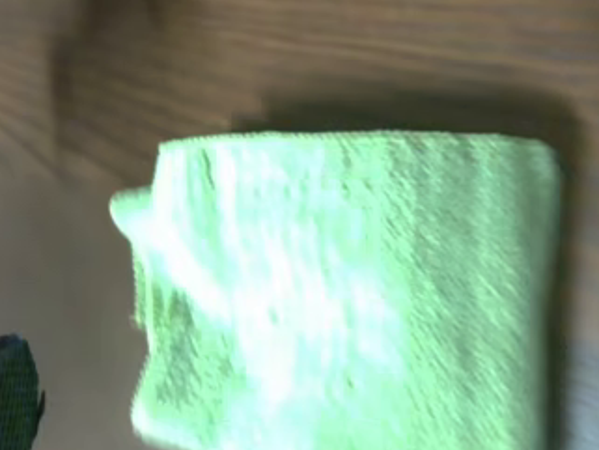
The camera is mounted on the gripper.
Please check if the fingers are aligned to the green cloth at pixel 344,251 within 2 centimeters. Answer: No.
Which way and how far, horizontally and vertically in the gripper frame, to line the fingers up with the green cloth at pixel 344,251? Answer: Right by 0.8 centimeters, then down by 3.2 centimeters.
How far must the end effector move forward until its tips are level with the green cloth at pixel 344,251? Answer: Approximately 8.4 centimeters.
